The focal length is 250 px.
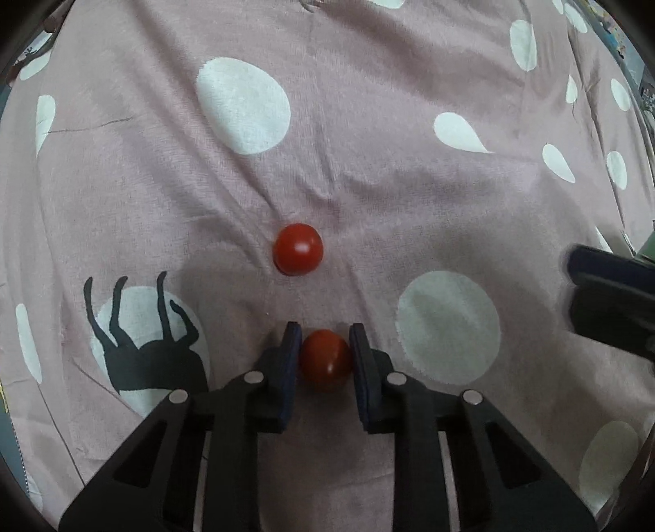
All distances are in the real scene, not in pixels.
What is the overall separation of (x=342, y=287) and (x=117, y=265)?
0.129 metres

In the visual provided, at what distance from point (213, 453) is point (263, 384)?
3.1cm

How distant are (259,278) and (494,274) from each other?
0.149 meters

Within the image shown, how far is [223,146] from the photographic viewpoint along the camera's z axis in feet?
0.400

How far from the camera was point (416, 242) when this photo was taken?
15.9 cm

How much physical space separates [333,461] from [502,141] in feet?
1.076

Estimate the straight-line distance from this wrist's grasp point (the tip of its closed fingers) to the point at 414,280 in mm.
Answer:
61

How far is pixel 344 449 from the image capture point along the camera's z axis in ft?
0.314

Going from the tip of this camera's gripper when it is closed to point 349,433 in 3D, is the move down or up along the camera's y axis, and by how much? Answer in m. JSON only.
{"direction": "down", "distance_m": 0.044}

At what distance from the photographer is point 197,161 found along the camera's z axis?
117 millimetres

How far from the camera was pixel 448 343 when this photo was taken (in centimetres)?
12.4

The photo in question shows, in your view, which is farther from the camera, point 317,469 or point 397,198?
point 397,198

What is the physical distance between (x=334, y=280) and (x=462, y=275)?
83 mm

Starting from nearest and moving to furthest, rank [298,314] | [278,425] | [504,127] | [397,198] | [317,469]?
[278,425], [317,469], [298,314], [397,198], [504,127]

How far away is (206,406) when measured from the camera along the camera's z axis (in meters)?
0.065

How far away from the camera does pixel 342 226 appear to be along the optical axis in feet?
0.524

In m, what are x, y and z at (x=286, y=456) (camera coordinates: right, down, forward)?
(-0.019, 0.087, 0.091)

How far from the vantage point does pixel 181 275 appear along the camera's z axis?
11.8 centimetres

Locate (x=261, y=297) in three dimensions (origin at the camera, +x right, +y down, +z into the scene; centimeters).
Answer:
(-3.3, 1.5, 12.0)

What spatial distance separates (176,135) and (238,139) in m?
0.038

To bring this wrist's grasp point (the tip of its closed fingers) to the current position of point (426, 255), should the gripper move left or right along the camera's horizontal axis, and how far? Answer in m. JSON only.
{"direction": "right", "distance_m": 0.064}

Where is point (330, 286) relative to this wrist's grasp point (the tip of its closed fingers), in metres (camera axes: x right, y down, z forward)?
(0.002, -0.024, 0.016)

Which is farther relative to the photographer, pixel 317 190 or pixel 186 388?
pixel 317 190

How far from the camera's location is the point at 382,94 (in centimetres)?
16.5

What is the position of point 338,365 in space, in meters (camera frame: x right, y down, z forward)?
(0.005, 0.042, 0.103)

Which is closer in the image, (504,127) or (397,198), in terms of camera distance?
(397,198)

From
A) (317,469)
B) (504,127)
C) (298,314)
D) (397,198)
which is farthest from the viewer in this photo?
(504,127)
